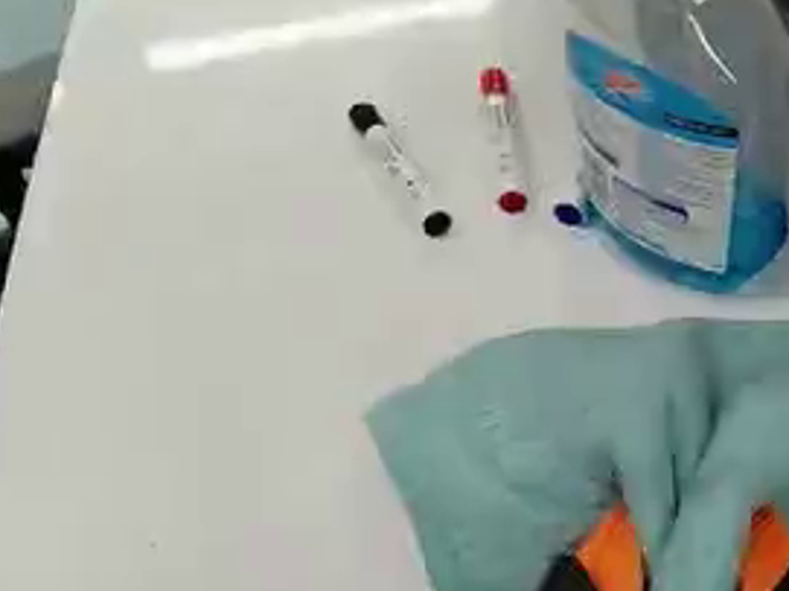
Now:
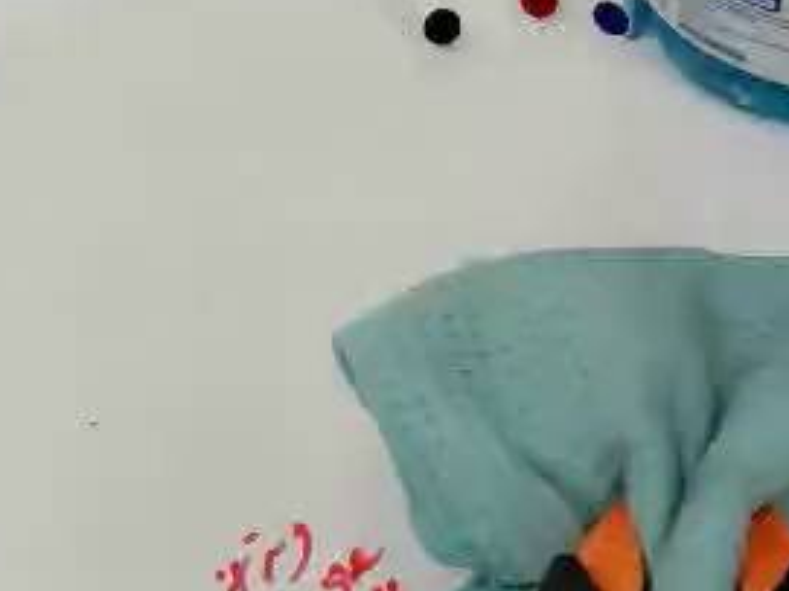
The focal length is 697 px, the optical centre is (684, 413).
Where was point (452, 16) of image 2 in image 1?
[446, 217]
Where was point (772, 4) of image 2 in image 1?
[682, 217]
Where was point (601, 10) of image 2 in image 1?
[560, 209]
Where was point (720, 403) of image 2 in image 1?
moved
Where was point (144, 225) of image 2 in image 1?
[197, 386]
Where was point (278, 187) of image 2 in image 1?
[305, 353]
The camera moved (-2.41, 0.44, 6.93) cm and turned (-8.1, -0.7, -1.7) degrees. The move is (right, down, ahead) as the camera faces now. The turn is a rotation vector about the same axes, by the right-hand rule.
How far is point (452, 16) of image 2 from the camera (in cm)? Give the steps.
In image 1: (446, 217)
Lens distortion: small
Without the rotation = (446, 217) rotated by (8.1, 0.7, 1.7) degrees = (451, 99)
Shift in y = 99 - 16 = 83 px
Pixels from centre = 99 - 413 = -314 px
Depth = (focal length * move down - pixels from centre * move ahead) / shift = (697 * 0.44 - (-314) * 6.93) / 83 = (306.68 - (-2176.02)) / 83 = 2482.7 / 83 = 29.9 cm
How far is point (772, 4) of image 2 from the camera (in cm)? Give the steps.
In image 1: (682, 217)
Lens distortion: small
Without the rotation = (682, 217) rotated by (8.1, 0.7, 1.7) degrees = (698, 106)
Shift in y = 106 - 4 = 102 px
Pixels from centre = 106 - 413 = -307 px
Depth = (focal length * move down - pixels from centre * move ahead) / shift = (697 * 0.44 - (-307) * 6.93) / 102 = (306.68 - (-2127.51)) / 102 = 2434.19 / 102 = 23.9 cm
